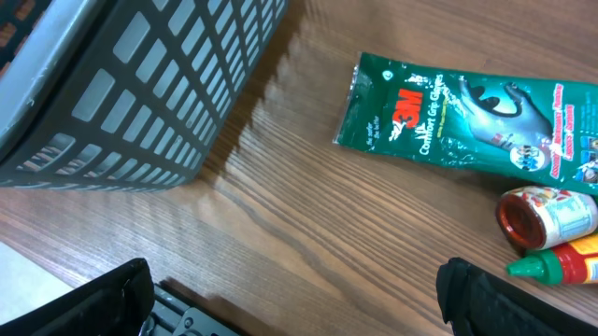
Query: If I slice the image with a vertical cut through the gripper, which piece, left or right, would contain the small jar at x=547, y=216?
(A) right
(B) left
Result: A
Query: Which direction of camera yaw, right or left, would bring the small jar at x=547, y=216 closer to the middle of the image?
(A) right
(B) left
Result: A
